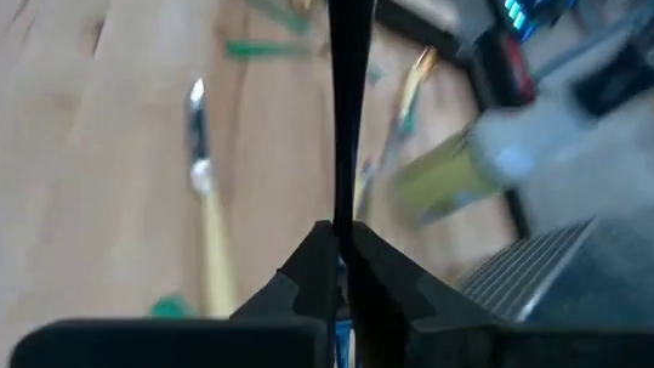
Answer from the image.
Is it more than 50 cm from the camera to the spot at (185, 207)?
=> no
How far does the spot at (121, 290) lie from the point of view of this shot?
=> About 24.5 cm from the camera.
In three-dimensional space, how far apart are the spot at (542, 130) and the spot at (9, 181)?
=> About 38.9 cm apart.
